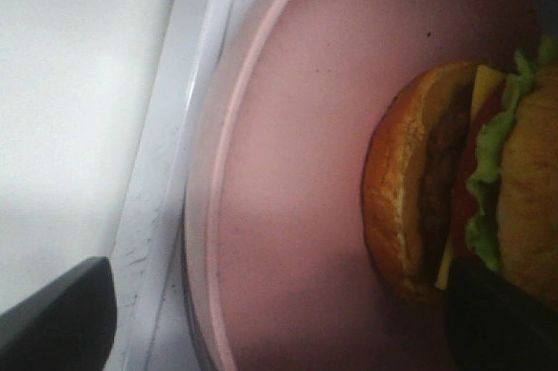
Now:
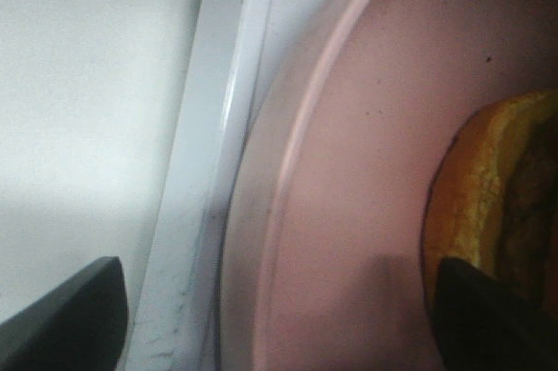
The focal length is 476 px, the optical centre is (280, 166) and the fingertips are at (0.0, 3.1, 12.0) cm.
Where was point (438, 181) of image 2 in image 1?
[377, 132]
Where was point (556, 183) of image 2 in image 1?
[467, 129]
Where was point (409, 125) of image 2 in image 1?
[355, 85]
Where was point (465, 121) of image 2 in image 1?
[404, 86]
